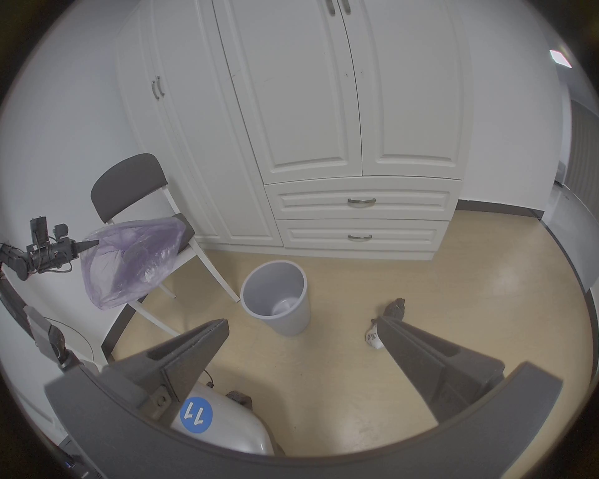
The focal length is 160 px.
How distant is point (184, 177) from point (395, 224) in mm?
1076

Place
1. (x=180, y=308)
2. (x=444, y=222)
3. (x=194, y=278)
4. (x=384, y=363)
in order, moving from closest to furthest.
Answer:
1. (x=384, y=363)
2. (x=444, y=222)
3. (x=180, y=308)
4. (x=194, y=278)

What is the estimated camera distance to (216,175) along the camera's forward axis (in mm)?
681

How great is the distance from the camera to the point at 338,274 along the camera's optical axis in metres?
0.78

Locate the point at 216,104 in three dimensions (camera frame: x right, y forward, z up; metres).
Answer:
(-0.318, 0.457, 0.516)

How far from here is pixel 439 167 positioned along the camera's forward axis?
42.2 centimetres

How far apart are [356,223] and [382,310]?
386 millimetres

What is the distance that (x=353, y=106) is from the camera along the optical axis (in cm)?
39.1

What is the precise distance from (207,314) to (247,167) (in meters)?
0.75

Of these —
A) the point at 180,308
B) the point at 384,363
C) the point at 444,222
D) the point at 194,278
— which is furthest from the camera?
the point at 194,278

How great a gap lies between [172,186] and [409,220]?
4.178 feet

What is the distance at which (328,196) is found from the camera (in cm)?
62.5

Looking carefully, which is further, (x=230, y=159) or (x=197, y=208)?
(x=197, y=208)

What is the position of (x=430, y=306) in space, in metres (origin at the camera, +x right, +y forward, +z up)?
(0.563, 0.541, -0.283)

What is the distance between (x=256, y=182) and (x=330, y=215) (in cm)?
35.2

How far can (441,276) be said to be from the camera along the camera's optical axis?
626mm

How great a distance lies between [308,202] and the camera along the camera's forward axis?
0.67m

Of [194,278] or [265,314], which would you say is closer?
[265,314]

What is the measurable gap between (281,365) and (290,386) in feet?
0.28

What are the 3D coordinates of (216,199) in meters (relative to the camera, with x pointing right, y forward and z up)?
(-0.436, 0.783, 0.215)

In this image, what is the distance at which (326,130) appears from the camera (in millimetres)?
464

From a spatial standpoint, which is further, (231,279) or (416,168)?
(231,279)

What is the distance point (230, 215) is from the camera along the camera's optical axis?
0.84m
